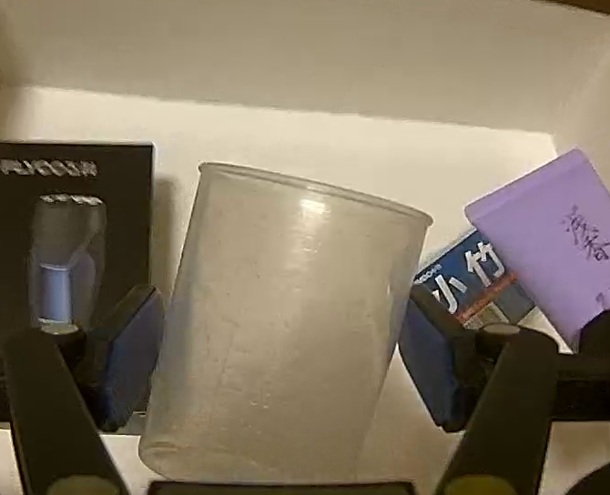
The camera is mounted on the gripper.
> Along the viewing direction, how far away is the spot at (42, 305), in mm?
257 mm
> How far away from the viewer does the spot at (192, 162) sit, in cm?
35.3 cm
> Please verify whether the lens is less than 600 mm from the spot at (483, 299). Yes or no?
yes
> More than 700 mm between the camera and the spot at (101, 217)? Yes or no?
no
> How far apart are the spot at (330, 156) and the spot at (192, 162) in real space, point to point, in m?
0.075 m
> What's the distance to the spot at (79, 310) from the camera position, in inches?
10.2 in
